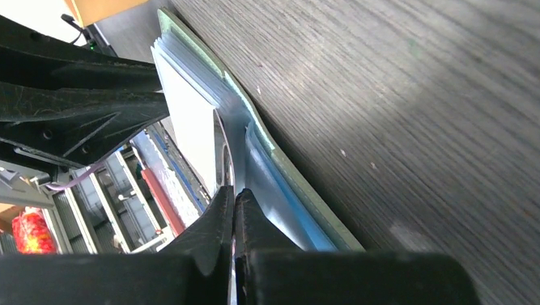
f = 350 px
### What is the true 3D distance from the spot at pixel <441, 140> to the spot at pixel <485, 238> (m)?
0.023 m

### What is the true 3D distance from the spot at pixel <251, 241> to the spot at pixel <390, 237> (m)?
0.044 m

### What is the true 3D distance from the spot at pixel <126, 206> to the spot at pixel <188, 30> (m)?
4.195 m

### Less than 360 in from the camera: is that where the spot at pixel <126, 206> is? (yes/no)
yes

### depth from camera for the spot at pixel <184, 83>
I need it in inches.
6.4 in

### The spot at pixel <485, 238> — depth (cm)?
7.5 cm

